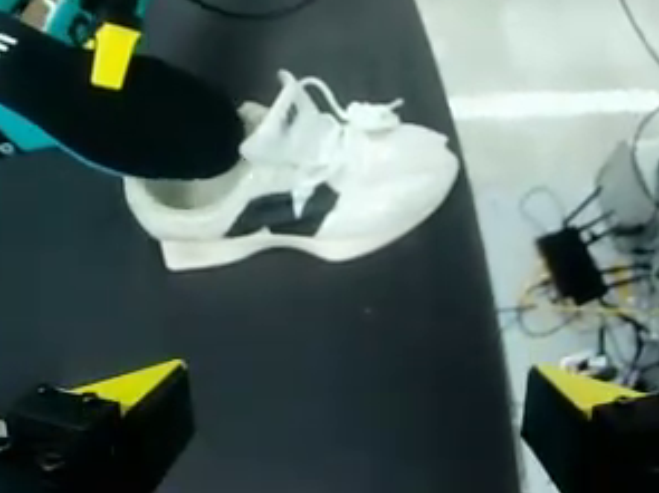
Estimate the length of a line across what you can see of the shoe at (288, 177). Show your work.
Real size ≈ 15.8 cm
Edges: (241, 108), (345, 259)
Size in pixels = √((345 − 241)² + (259 − 108)²) = 183 px
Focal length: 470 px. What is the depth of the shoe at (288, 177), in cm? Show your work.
Distance from the camera = focal length × real size ÷ size in pixels = 470 × 15.8 ÷ 183 = 40.6 cm
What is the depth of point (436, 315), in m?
0.393
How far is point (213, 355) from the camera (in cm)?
37.6
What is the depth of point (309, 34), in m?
0.576
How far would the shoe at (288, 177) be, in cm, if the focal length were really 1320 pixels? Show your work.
Distance from the camera = focal length × real size ÷ size in pixels = 1320 × 15.8 ÷ 183 = 114.0 cm
